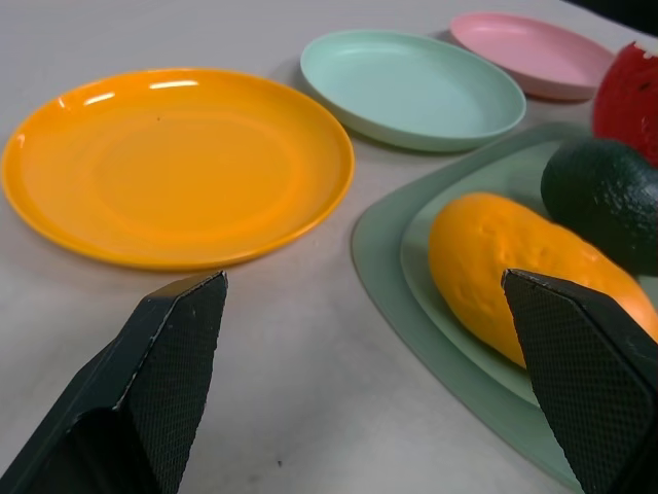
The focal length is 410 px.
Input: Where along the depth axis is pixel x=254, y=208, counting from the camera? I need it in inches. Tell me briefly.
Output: Maybe 9.2 in.
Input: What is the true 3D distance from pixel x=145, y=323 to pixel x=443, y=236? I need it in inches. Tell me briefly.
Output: Somewhere around 5.3 in.
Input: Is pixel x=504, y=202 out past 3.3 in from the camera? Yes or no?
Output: Yes
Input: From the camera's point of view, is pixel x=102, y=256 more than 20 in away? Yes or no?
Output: No
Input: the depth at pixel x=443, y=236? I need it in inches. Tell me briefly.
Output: It's roughly 6.8 in from the lens.
